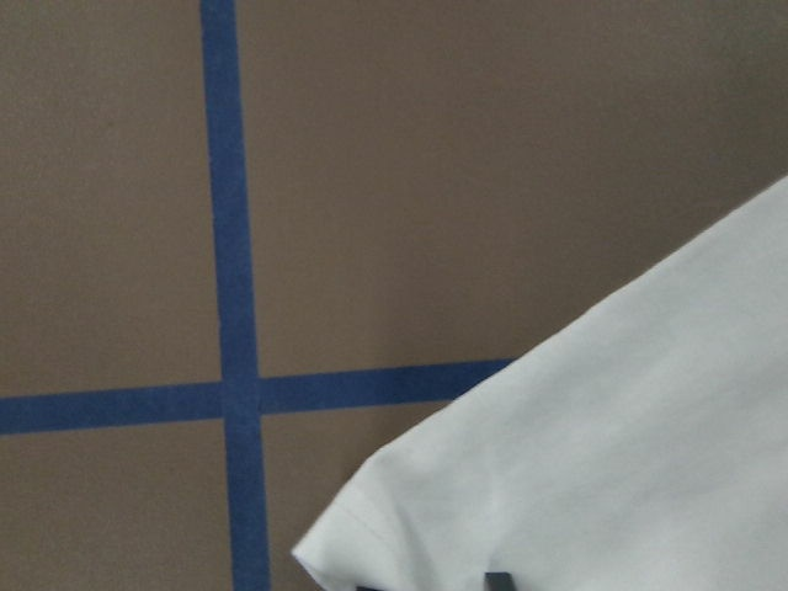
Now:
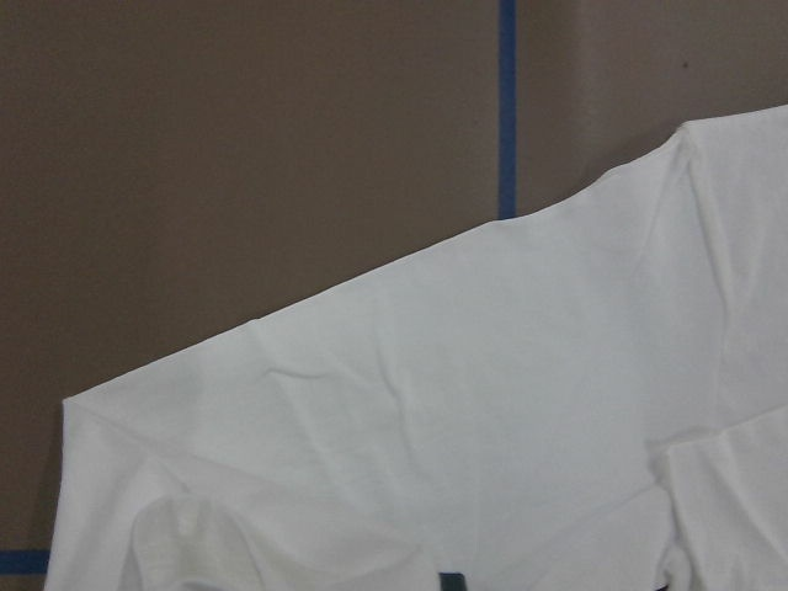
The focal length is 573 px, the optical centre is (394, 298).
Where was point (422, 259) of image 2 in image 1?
out of view
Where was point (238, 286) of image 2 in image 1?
out of view
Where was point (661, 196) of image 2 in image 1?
out of view
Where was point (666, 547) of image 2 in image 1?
out of view
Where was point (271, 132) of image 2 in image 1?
out of view
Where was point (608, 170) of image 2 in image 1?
out of view
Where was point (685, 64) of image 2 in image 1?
out of view
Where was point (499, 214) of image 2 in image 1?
out of view
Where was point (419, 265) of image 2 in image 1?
out of view
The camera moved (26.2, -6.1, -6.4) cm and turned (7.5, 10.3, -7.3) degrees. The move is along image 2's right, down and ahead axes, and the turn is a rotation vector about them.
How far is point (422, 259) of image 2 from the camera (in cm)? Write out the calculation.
Match in image 1: out of view, so can't triangulate
Depth by eye ~ 30.1 cm
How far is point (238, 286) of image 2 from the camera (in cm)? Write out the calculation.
Match in image 1: out of view, so can't triangulate
Depth by eye ~ 28.0 cm
